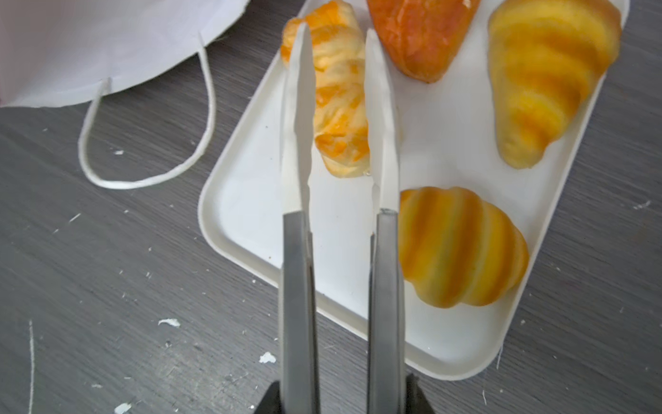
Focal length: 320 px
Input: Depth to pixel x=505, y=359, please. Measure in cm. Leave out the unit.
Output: 19.9
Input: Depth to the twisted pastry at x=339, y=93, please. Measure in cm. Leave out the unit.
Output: 19.9
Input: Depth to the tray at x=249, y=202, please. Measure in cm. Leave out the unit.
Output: 24.1
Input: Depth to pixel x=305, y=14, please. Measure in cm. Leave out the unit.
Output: 26.4
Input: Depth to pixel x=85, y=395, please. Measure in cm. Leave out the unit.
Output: 23.0
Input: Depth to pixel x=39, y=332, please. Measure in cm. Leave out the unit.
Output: 24.4
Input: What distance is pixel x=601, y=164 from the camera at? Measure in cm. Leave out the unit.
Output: 21.7
